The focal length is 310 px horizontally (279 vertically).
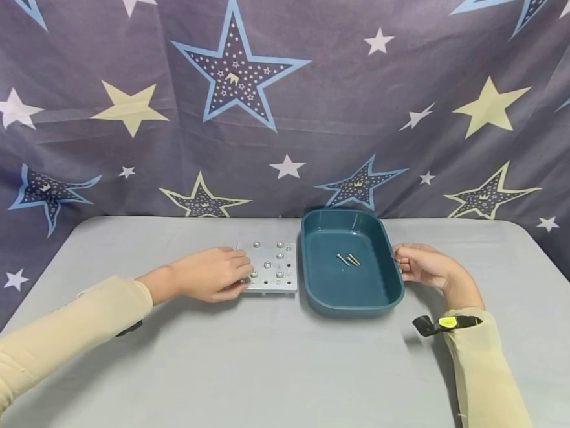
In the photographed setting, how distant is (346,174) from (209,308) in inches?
14.48

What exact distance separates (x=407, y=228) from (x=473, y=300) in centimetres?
29.0

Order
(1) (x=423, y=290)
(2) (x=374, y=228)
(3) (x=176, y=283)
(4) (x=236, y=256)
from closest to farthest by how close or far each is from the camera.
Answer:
(3) (x=176, y=283) < (4) (x=236, y=256) < (1) (x=423, y=290) < (2) (x=374, y=228)

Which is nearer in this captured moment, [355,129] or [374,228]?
[355,129]

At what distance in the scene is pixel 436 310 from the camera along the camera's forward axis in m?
0.558

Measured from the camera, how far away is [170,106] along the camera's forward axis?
1.712ft

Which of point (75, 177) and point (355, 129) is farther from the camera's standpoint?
point (75, 177)

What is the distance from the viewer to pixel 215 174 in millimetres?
595

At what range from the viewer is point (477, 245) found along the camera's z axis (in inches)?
26.44

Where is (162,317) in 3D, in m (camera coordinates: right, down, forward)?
(-0.208, 0.194, 0.543)

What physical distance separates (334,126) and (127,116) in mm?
336

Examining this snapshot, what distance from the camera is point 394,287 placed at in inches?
22.90

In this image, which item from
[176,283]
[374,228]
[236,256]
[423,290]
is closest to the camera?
[176,283]

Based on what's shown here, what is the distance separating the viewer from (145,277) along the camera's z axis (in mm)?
447

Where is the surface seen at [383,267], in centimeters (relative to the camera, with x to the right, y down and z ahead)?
(19.3, 11.5, 61.5)

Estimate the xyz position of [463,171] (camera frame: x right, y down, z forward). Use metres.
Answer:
(0.347, -0.092, 0.605)

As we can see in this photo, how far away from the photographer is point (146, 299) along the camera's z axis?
416 millimetres

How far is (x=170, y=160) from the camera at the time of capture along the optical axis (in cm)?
61.4

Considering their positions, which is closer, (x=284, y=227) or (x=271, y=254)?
(x=271, y=254)

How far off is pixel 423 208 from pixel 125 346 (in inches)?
25.20

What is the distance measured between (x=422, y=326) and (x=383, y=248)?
0.700 ft

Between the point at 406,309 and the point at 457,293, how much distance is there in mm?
106

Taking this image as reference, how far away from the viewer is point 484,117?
1.777 feet
